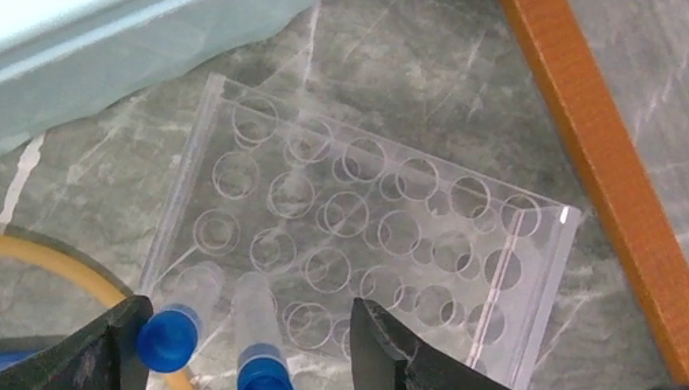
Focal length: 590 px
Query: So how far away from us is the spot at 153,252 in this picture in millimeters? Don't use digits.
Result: two hundred nine millimetres
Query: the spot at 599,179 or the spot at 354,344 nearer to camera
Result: the spot at 354,344
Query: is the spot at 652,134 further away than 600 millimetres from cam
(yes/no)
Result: no
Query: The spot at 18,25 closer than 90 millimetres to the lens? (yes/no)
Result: yes
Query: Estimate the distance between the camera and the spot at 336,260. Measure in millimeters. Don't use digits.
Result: two hundred twenty-five millimetres
